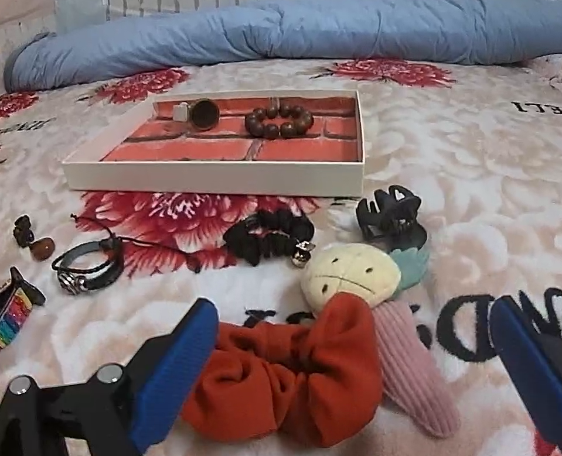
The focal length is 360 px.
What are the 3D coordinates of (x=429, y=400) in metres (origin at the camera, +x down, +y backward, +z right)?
(0.083, -0.146, 0.065)

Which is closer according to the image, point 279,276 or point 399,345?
point 399,345

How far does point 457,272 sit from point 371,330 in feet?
0.35

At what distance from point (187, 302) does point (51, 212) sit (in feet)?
0.76

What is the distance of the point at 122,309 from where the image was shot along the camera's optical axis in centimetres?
23.2

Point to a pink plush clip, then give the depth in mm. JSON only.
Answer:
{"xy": [412, 374], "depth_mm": 155}

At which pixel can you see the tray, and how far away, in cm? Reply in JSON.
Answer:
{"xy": [216, 173], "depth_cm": 32.4}

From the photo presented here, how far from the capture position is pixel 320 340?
0.15m

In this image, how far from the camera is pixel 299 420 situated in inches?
5.30

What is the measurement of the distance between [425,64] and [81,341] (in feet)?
2.80

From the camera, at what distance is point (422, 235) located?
0.832 feet

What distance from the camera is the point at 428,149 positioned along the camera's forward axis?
0.37 m

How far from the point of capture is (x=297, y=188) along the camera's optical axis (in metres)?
0.32

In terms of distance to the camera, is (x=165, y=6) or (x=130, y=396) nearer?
(x=130, y=396)

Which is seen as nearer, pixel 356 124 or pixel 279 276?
pixel 279 276

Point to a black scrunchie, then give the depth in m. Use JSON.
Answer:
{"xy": [265, 237], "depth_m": 0.259}

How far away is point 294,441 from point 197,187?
248 millimetres

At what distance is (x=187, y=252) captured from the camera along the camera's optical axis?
279 mm

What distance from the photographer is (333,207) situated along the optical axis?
12.39 inches

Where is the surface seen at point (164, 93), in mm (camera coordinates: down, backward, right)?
(-269, -688, -252)

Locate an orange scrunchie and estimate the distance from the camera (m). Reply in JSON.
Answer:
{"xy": [292, 376], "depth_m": 0.147}
